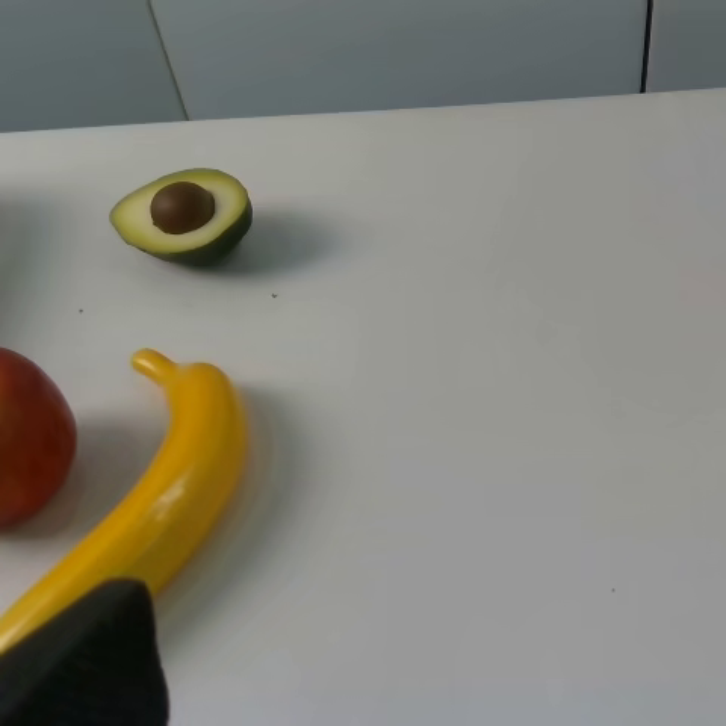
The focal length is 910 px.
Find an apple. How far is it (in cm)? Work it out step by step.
Position in the image: (32, 439)
Opposite edges: (38, 366), (38, 511)
Size in the image = 511 − 366 = 145 px
True size ≈ 6.9 cm
Depth = focal length × true size / size in the image = 910 × 6.9 / 145 = 43.3 cm
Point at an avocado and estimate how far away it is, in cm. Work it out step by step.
Position in the image: (183, 214)
Opposite edges: (122, 199), (249, 228)
Size in the image = √((249 − 122)² + (228 − 199)²) = 130 px
True size ≈ 8.1 cm
Depth = focal length × true size / size in the image = 910 × 8.1 / 130 = 56.7 cm
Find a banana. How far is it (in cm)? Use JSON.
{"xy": [168, 484], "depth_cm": 41.2}
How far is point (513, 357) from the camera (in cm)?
49.6
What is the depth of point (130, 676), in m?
0.109
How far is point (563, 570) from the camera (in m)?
0.410
